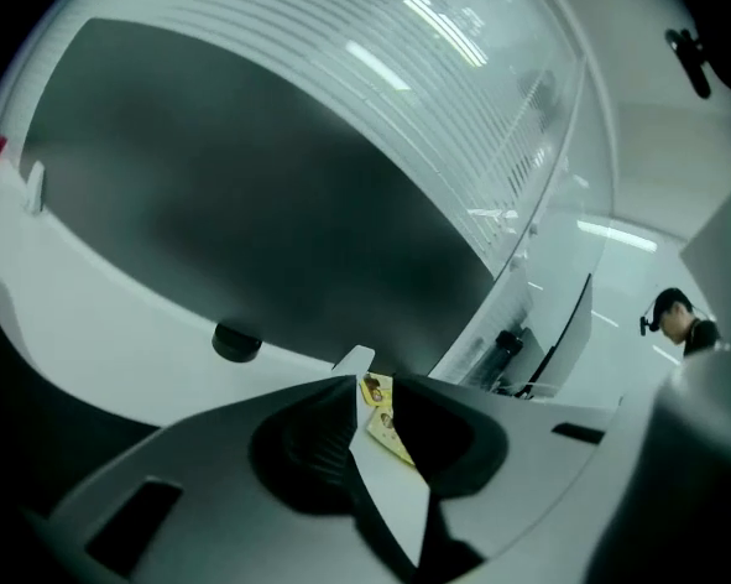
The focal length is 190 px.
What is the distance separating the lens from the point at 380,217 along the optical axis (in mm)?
179

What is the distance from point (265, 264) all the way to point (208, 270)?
57mm

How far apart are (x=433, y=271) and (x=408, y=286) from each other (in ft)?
0.127

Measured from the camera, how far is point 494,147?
8.74 inches

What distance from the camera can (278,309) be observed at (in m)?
0.187

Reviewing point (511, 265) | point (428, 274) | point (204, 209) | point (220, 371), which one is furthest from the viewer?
point (511, 265)

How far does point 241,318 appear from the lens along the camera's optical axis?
178mm

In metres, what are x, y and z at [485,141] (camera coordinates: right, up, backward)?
(0.188, 0.238, -0.213)

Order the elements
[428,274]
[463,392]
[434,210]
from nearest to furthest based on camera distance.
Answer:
[463,392], [434,210], [428,274]

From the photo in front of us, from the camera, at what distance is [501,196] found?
0.869ft

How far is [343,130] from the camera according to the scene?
13.4 centimetres

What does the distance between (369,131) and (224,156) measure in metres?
0.146

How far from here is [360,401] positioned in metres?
0.229

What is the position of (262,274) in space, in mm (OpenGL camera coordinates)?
(-98, 17, -167)

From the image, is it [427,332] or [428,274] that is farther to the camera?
[427,332]

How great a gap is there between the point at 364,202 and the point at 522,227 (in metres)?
0.371

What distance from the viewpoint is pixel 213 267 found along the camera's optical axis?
0.149 metres

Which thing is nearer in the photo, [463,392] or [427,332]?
[463,392]

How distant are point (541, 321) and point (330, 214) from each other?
2.835 ft

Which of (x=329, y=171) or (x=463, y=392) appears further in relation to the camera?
(x=329, y=171)

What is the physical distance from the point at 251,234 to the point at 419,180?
20.2 centimetres

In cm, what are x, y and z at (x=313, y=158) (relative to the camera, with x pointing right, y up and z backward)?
(-4.6, 11.5, -13.8)

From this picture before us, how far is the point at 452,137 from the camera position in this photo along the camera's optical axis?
0.197 metres
